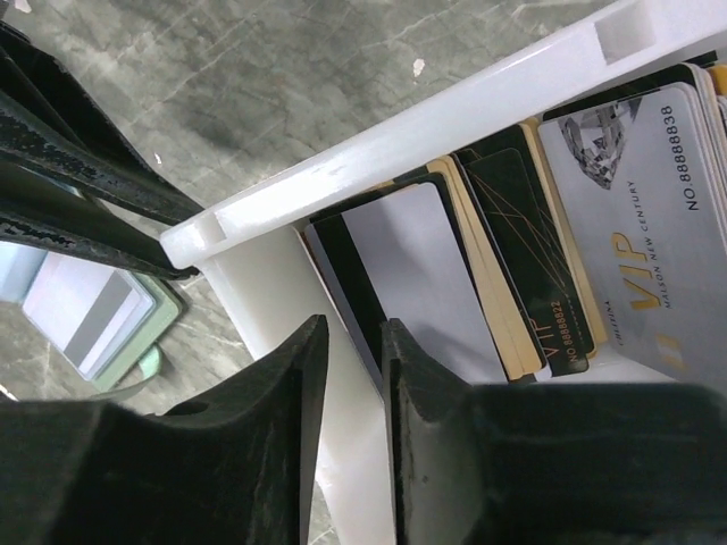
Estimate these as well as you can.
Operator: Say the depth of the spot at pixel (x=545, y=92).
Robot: Approximately 7.2 centimetres.
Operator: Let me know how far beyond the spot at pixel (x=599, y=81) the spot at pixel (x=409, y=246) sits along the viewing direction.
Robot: Approximately 8.9 centimetres.
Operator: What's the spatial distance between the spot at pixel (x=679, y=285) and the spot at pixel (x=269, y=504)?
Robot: Approximately 11.0 centimetres.
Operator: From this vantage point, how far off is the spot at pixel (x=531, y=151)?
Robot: Approximately 14.0 centimetres.
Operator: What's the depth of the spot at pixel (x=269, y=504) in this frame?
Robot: Approximately 7.2 centimetres.
